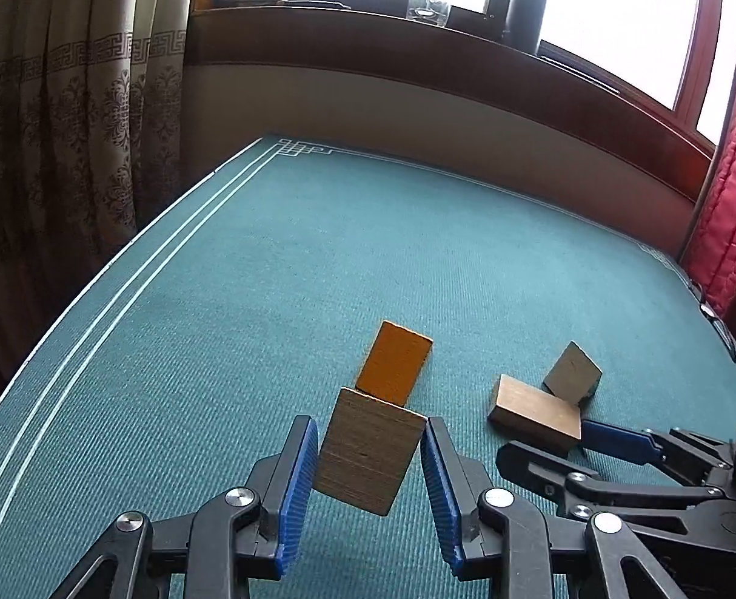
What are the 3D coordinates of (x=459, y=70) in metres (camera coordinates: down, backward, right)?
(-0.381, -0.521, 0.149)

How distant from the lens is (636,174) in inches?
21.78

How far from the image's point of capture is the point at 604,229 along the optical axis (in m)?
0.547

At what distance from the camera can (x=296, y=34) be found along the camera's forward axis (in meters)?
0.511

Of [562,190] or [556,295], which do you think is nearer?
[556,295]

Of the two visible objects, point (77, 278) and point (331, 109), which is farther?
point (77, 278)

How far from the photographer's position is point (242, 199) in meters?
0.359

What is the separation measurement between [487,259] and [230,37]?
1.920 feet

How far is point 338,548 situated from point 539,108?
2.187 feet

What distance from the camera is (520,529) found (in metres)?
0.063

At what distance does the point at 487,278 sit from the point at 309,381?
19.9 cm

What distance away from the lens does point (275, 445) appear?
0.165 metres

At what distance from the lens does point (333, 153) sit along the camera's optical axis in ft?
1.709

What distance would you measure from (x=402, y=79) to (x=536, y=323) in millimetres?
468

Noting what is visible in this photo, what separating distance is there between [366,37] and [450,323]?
51.5cm

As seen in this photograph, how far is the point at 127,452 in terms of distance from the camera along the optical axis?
5.53 inches

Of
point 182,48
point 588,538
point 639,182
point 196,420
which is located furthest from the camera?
point 639,182

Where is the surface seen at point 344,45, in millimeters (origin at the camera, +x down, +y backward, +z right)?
(-426, -517, -39)

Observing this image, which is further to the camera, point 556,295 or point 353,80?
point 353,80

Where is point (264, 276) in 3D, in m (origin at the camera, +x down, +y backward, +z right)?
(-0.017, -0.266, -0.076)

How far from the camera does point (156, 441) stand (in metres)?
0.150

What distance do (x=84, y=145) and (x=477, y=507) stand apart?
0.782 metres

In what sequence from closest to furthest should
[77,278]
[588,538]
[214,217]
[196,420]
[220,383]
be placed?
1. [588,538]
2. [196,420]
3. [220,383]
4. [214,217]
5. [77,278]
